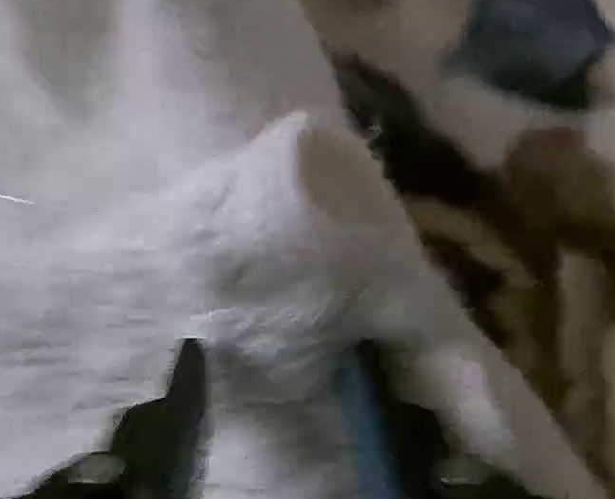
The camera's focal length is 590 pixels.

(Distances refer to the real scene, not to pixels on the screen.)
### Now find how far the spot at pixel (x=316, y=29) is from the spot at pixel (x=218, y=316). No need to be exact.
87 mm.

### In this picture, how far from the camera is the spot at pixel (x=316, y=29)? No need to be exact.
162 mm.

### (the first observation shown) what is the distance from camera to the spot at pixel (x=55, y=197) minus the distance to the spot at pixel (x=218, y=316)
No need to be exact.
35 mm.

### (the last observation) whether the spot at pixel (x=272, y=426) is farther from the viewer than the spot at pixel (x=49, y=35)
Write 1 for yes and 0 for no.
0

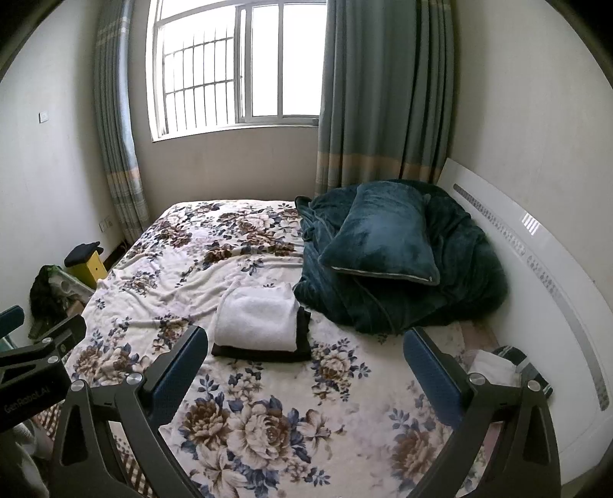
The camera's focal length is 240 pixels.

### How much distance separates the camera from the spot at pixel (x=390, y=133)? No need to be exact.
1320 mm.

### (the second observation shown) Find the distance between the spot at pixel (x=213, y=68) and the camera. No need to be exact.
1368 mm.

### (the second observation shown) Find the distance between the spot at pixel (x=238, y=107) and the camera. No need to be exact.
1584 mm.

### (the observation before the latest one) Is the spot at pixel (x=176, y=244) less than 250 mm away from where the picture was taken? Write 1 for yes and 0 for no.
1

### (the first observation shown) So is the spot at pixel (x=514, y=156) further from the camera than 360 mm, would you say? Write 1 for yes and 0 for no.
0

